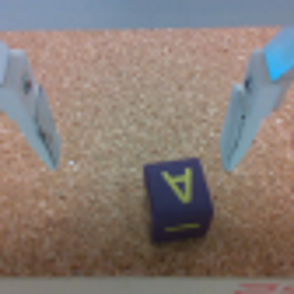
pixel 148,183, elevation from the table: 3.4 cm
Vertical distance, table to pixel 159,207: 3.4 cm
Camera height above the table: 21.4 cm
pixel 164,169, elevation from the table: 3.5 cm
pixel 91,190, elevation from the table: 0.0 cm
